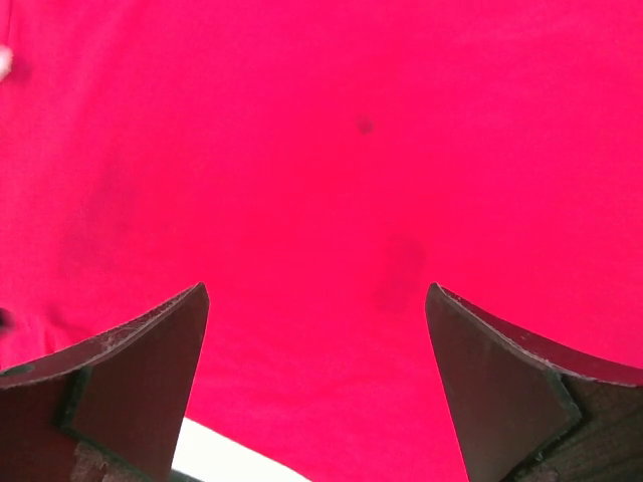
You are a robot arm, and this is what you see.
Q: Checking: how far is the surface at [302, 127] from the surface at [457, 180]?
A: 13 centimeters.
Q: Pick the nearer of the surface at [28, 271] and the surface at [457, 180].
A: The surface at [457, 180].
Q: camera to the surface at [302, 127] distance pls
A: 32 centimeters.
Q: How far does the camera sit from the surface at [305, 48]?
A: 32 centimeters.
